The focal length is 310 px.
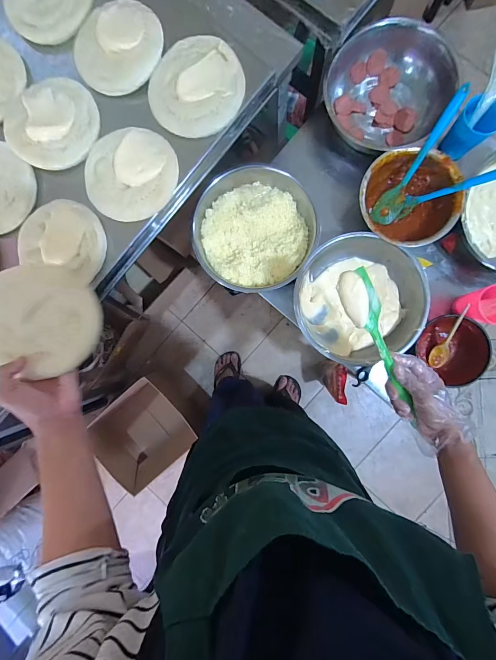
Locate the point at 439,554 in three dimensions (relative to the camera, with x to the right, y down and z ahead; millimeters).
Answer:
(158, 185, 259)

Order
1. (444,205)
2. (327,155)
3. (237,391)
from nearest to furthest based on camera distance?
(444,205)
(327,155)
(237,391)

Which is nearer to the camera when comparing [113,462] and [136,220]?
[136,220]

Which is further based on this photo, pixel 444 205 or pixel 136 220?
pixel 444 205

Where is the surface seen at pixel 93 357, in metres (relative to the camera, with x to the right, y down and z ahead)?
(-0.470, 0.084, 0.955)

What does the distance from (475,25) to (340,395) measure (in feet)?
5.422

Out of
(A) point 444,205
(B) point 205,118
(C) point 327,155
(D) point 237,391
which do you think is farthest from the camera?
(D) point 237,391

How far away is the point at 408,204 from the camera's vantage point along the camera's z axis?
66.0 centimetres

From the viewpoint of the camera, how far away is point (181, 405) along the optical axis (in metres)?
1.176

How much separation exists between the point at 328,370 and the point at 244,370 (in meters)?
0.354

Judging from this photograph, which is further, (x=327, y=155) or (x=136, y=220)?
(x=327, y=155)

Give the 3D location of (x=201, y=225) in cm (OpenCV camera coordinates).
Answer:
(-10.2, -23.0, 69.0)

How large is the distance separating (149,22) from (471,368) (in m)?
0.856

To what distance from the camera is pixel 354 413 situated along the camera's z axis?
4.122 feet

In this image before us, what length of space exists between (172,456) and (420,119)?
3.788 ft

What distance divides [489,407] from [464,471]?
40.84 inches

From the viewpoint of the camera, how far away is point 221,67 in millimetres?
480

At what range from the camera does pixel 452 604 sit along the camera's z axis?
0.211 meters

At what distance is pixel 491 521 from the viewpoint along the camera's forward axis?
398 mm

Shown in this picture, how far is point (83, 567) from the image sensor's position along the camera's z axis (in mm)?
325

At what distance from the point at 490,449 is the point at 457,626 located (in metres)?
1.364

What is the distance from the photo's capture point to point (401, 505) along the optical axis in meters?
1.263

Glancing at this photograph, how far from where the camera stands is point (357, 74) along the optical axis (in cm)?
71.9
